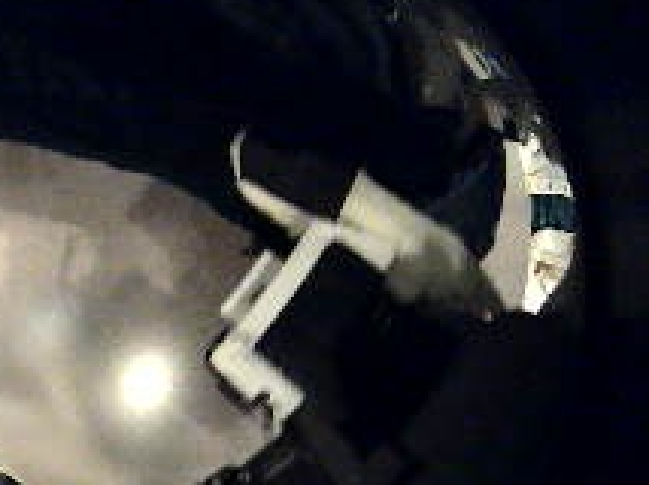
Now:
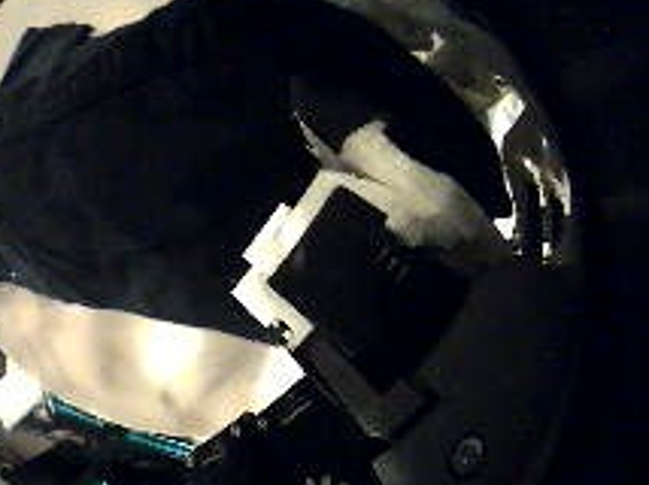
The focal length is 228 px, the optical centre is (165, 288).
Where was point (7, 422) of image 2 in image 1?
out of view
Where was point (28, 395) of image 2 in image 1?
out of view
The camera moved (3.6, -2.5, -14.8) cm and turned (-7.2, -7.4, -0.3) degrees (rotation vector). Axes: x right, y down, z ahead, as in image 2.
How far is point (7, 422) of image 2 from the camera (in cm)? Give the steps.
Same point in image 1: out of view, so can't triangulate
Estimated depth: about 35.5 cm
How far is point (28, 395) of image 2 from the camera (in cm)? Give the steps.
Same point in image 1: out of view, so can't triangulate
Estimated depth: about 41.2 cm
